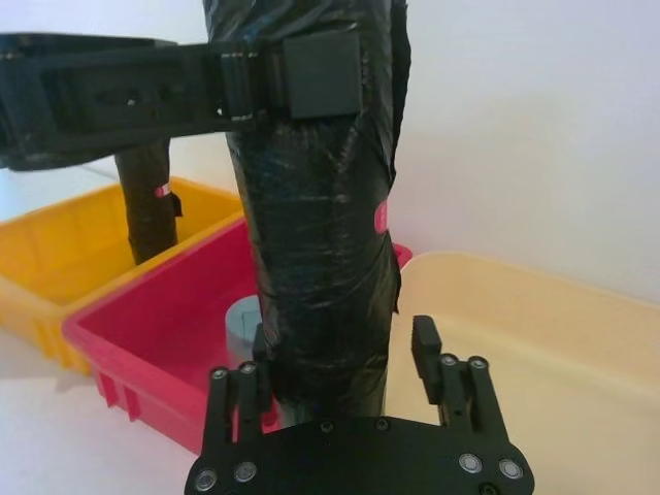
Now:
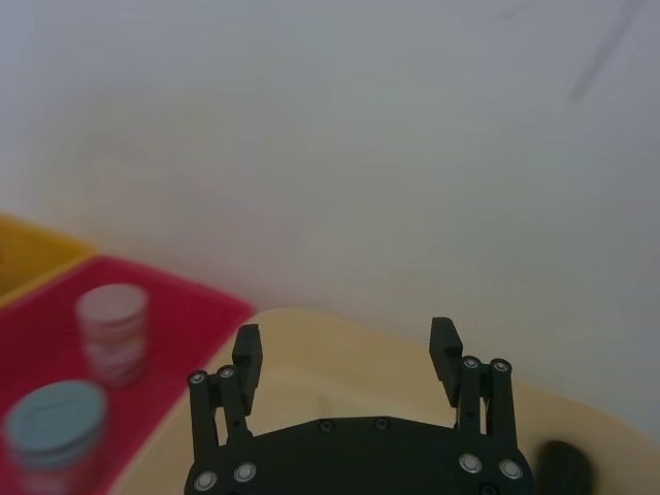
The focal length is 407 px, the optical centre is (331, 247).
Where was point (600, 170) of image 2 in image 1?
out of view
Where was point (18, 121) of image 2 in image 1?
hidden
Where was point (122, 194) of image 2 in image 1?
hidden
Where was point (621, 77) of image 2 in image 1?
out of view
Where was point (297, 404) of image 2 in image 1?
[456, 349]
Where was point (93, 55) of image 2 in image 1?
hidden
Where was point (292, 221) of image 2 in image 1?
[442, 171]
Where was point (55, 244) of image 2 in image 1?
[224, 202]
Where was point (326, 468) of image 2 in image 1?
on the gripper
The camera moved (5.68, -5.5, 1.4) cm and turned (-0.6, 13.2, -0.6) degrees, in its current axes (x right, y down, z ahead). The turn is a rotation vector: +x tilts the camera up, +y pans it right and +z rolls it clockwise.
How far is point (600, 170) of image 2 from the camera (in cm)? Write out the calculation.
In image 1: out of view, so can't triangulate
Depth by eye ~ 31.2 cm
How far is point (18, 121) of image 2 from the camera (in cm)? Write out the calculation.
In image 1: hidden, so can't triangulate
Depth by eye ~ 45.2 cm
